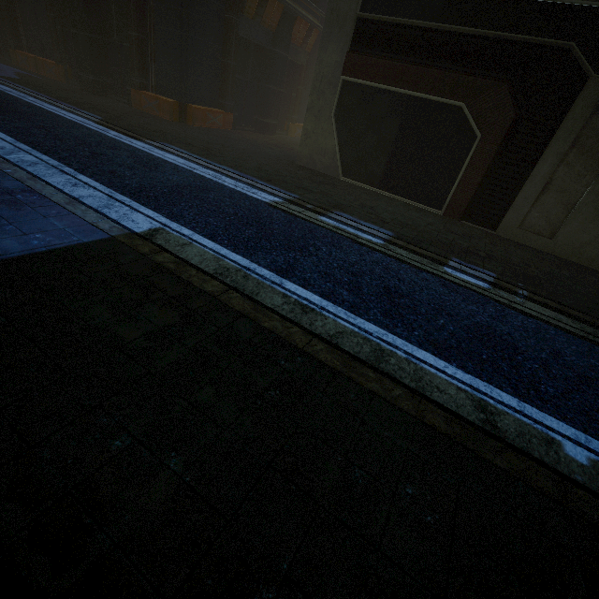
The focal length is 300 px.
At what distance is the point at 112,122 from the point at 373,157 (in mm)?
9752

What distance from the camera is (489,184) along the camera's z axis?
971 centimetres

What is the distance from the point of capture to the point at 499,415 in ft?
10.0

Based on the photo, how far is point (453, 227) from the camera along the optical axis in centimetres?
940

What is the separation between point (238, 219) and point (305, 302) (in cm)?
285

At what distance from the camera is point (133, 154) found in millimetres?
8133

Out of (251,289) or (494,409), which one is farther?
(251,289)

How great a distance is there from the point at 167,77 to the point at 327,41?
8441 millimetres

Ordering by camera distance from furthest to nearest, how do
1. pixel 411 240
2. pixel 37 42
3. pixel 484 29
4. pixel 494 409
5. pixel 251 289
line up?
pixel 37 42, pixel 484 29, pixel 411 240, pixel 251 289, pixel 494 409

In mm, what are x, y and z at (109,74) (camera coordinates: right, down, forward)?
(-10245, -12107, 16109)

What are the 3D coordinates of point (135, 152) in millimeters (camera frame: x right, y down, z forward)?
(-4619, -4145, 8422)

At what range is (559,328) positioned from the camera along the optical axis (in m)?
5.10

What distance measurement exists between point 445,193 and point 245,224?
26.2 feet

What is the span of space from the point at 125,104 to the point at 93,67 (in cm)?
208

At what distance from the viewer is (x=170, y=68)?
14086mm

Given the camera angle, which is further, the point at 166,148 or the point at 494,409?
the point at 166,148

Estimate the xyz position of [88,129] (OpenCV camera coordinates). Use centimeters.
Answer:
(-662, -533, 940)

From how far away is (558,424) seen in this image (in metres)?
3.14

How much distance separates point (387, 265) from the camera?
18.8ft

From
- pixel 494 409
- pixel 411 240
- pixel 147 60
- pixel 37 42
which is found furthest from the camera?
pixel 37 42

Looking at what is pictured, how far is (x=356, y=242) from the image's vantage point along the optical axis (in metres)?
6.36

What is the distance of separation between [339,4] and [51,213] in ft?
37.1
